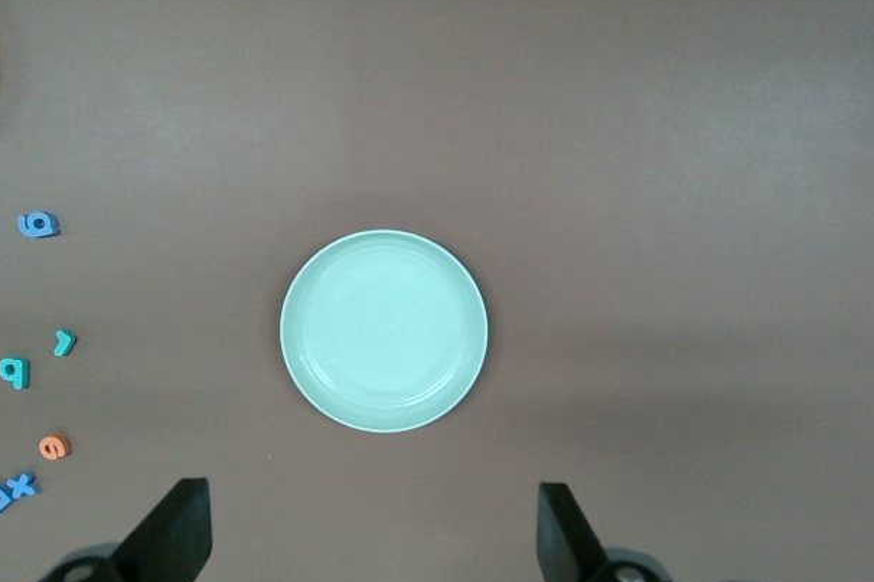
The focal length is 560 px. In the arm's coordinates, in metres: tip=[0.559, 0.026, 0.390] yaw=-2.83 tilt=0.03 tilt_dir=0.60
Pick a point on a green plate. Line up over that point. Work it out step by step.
Green plate: at (385, 332)
Where the gripper would land: (411, 303)
Error right in the picture ~ -0.025 m
Error up in the picture ~ -0.029 m
Picture right, in the arm's axes = (cos(yaw), sin(yaw)) = (cos(-2.83), sin(-2.83)) = (-0.952, -0.307)
Picture up, in the arm's axes = (-sin(yaw), cos(yaw)) = (0.307, -0.952)
Move = error right * picture right + error up * picture up = -0.025 * (-0.952, -0.307) + (-0.029) * (0.307, -0.952) = (0.015, 0.035) m
Goal = tip + move = (0.559, 0.026) + (0.015, 0.035) = (0.574, 0.061) m
Length of the move = sqrt(0.015**2 + 0.035**2) = 0.038 m
Lined up to begin with (within 0.02 m)? 0.038 >= 0.02, so no
